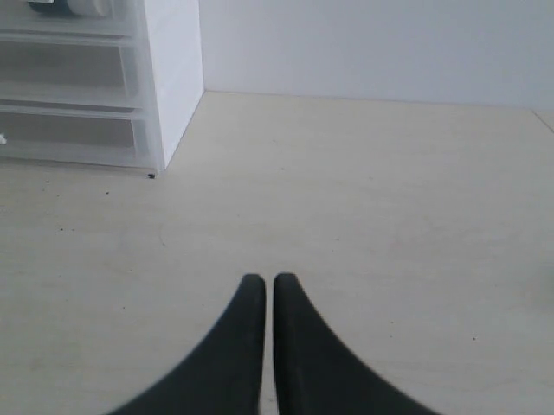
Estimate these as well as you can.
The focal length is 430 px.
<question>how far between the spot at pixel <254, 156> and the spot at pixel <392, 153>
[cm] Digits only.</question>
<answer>17.5</answer>
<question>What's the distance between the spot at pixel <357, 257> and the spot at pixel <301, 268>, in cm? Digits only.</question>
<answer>5.4</answer>
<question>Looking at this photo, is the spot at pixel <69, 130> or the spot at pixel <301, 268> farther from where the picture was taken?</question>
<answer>spot at pixel <69, 130></answer>
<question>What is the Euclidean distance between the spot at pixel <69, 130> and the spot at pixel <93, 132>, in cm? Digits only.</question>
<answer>2.5</answer>
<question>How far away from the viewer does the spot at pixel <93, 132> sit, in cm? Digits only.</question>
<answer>46.7</answer>
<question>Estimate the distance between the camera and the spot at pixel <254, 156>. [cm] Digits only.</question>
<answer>52.2</answer>
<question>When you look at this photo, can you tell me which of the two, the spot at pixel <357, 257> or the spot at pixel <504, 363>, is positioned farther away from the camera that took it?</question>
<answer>spot at pixel <357, 257></answer>
